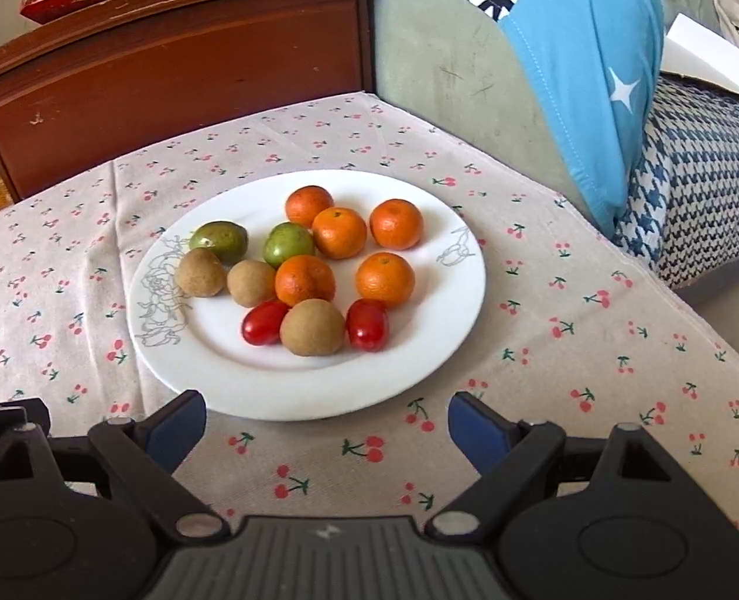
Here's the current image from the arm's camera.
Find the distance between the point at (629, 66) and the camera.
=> roughly 20.7 centimetres
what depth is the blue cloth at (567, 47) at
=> roughly 22.3 centimetres
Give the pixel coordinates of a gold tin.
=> no gold tin visible
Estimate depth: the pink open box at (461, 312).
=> not in the image
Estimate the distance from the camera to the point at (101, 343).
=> roughly 22.1 centimetres
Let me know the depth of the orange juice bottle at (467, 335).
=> not found
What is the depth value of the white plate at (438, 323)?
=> roughly 21.4 centimetres
